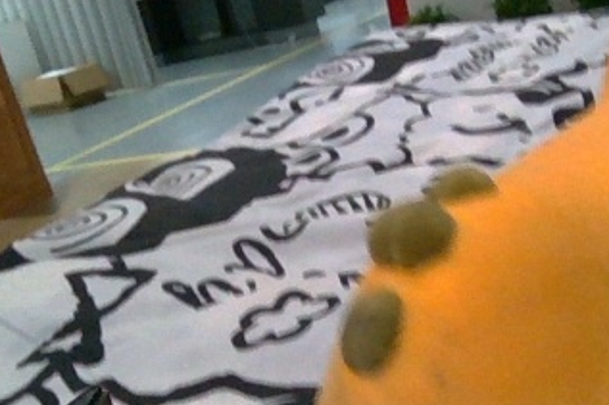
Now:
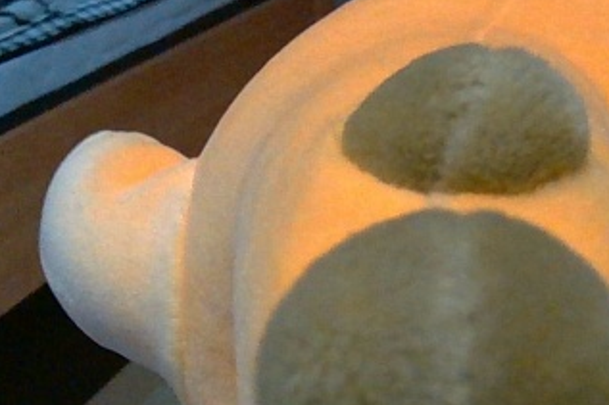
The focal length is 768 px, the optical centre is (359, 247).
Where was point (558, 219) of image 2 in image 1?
moved
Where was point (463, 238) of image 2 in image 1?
moved
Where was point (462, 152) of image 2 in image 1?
moved
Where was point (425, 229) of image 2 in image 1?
moved
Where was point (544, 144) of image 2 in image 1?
moved
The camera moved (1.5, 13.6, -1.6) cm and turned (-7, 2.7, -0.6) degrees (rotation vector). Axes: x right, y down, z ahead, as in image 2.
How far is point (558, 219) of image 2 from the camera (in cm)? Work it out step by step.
In image 1: it moved, so can't triangulate
Depth ≈ 7.0 cm
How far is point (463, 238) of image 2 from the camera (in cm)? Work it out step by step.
In image 1: it moved, so can't triangulate
Depth ≈ 6.7 cm
